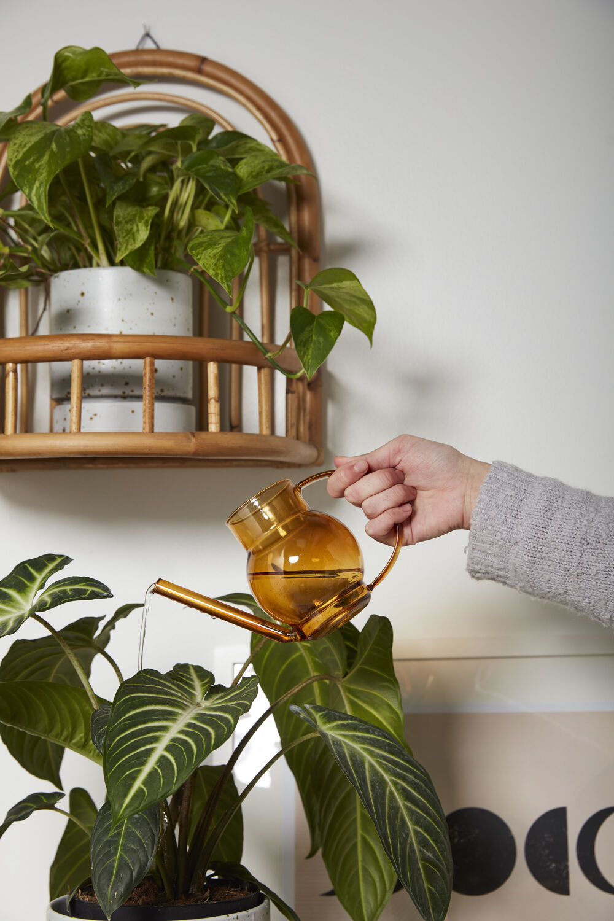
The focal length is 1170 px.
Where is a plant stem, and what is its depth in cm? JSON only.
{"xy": [237, 753], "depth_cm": 88.5}
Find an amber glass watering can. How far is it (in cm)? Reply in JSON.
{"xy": [293, 567], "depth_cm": 79.7}
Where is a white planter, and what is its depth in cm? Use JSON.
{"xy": [121, 316], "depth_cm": 100.4}
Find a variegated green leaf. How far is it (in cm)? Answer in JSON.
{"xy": [167, 731], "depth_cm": 75.3}
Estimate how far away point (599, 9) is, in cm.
116.5
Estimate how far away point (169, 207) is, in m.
1.022
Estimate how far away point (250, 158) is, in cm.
101.0
